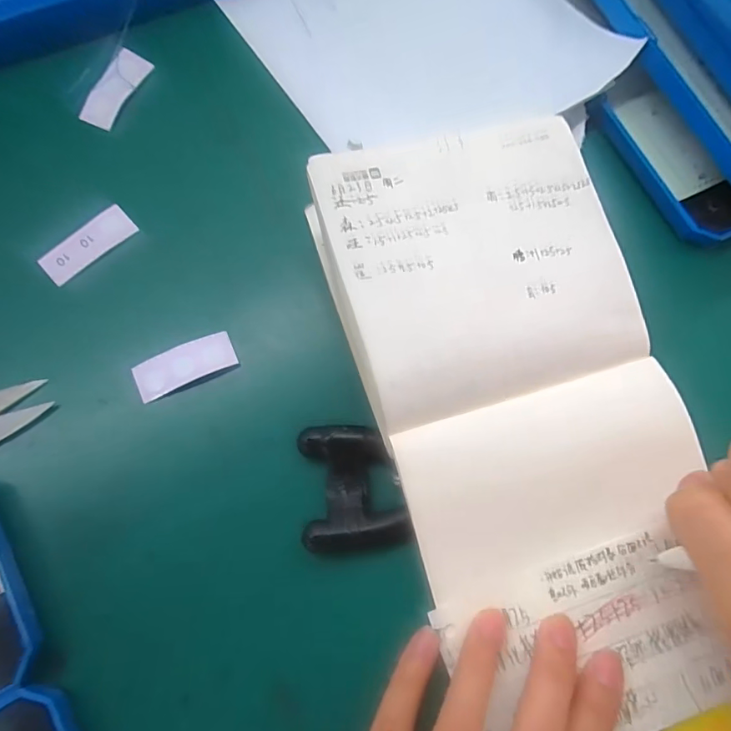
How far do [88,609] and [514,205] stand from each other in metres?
0.248

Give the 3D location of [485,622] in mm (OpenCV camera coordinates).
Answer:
(45, 96, 183)

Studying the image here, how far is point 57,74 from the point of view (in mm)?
258

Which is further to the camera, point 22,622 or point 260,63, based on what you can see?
point 260,63

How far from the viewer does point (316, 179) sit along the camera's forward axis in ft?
0.639

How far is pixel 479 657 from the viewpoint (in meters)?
0.174

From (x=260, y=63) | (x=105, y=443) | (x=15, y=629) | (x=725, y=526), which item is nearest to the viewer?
(x=725, y=526)

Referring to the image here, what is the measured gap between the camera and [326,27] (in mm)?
272

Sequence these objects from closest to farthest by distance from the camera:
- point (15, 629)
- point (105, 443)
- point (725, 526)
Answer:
point (725, 526)
point (15, 629)
point (105, 443)

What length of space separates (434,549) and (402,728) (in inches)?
2.42

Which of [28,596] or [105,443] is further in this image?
[105,443]

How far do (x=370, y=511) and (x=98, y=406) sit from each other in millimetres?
133

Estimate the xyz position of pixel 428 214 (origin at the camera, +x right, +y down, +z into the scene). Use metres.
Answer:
(0.026, -0.063, 0.204)

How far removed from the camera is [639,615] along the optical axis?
0.621ft

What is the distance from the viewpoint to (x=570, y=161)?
0.222 m

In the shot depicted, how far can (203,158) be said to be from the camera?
0.252m

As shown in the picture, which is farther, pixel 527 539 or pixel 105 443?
pixel 105 443

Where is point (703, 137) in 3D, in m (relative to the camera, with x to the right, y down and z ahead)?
(0.164, -0.111, 0.238)

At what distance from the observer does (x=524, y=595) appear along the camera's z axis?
19.2 cm

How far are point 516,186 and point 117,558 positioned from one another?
240 mm

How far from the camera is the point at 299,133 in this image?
10.28 inches

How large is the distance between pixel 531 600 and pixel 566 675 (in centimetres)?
2.7

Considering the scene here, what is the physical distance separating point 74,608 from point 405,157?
9.17 inches
